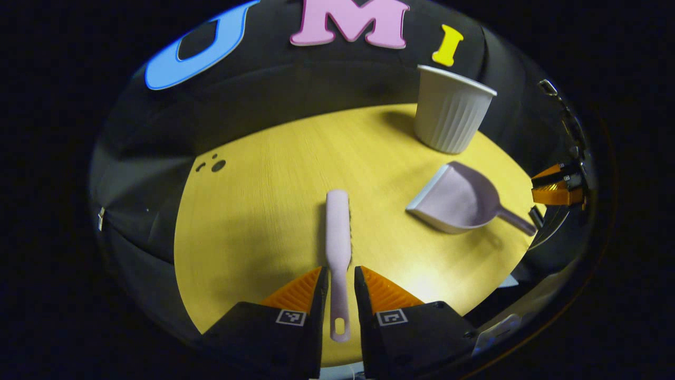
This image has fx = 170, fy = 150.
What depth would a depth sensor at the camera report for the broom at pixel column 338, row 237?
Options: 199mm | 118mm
199mm

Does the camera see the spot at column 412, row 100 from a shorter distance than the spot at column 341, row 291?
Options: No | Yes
No

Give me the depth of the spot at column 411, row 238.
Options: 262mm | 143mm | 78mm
262mm

